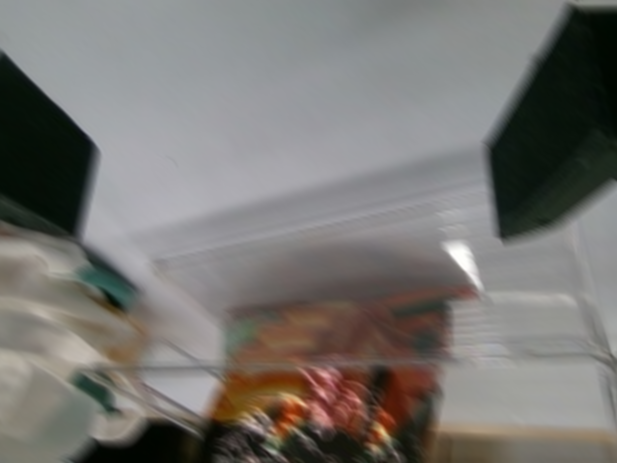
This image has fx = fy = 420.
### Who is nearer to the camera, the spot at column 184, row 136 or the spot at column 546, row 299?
the spot at column 546, row 299

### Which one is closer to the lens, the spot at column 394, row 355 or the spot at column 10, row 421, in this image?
the spot at column 394, row 355

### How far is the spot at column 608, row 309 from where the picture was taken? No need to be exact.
0.22 m

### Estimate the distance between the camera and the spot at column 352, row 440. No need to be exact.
0.20 m

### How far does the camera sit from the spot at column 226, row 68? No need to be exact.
0.16 m

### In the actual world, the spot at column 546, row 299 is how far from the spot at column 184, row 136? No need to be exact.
0.17 m

